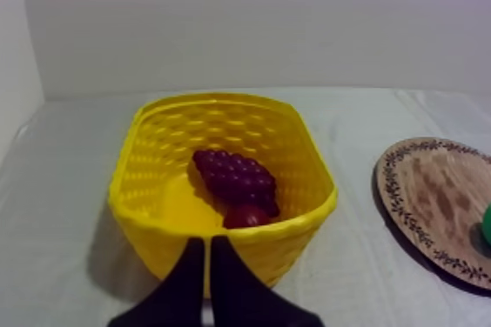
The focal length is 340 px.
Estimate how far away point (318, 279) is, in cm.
29.8
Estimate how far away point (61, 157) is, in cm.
51.3
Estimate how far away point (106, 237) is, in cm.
36.5
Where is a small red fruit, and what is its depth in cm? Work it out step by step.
Pixel: (245, 217)
Opposite edges: (225, 217), (265, 214)
Size in pixels = √((265 - 225)² + (217 - 214)²) = 40 px
Actual size ≈ 4.1 cm
Distance = focal length × actual size / size in pixels = 340 × 4.1 / 40 = 34.8 cm
